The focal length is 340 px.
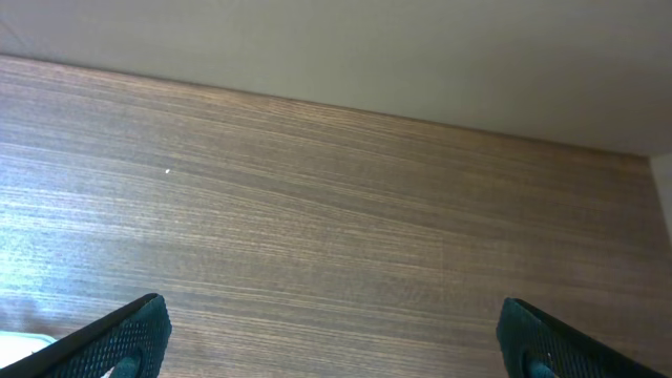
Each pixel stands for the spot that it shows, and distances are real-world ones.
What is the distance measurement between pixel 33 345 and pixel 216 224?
0.561 feet

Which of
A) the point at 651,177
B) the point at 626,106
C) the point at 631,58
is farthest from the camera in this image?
the point at 651,177

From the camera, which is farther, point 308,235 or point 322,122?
point 322,122

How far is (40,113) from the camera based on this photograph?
1.120 feet

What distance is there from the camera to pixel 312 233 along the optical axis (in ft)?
1.158

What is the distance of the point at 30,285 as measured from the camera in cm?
29.4

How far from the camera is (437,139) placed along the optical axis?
16.43 inches

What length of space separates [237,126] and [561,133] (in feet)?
1.301

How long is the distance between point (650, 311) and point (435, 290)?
268 mm

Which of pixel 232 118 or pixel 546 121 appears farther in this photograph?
pixel 546 121

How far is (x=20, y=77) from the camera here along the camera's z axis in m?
0.350

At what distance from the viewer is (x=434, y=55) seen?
1.020 feet

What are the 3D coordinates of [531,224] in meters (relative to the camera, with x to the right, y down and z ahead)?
(0.237, 0.043, 0.404)

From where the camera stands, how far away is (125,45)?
0.330 metres

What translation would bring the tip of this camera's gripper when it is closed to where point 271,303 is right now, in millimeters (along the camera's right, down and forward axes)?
(-58, 76, 229)

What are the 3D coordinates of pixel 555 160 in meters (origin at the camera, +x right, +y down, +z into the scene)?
(0.291, -0.036, 0.440)

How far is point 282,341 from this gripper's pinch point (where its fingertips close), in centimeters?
25.0

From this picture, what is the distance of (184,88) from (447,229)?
334 mm

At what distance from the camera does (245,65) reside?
0.346 meters

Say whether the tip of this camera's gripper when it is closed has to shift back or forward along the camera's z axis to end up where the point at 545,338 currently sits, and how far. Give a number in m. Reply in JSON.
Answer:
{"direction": "back", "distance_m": 0.021}

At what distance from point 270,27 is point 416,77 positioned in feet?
0.492

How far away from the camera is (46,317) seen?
288mm

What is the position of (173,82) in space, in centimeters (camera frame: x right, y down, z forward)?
(-17.8, -11.7, 37.8)

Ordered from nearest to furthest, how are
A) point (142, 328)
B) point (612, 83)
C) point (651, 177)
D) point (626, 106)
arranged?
point (142, 328) < point (612, 83) < point (626, 106) < point (651, 177)

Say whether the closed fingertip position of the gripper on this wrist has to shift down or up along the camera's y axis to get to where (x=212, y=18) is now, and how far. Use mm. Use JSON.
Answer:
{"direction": "up", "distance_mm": 180}

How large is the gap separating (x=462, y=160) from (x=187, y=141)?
1.041ft

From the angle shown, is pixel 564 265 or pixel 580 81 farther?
pixel 564 265
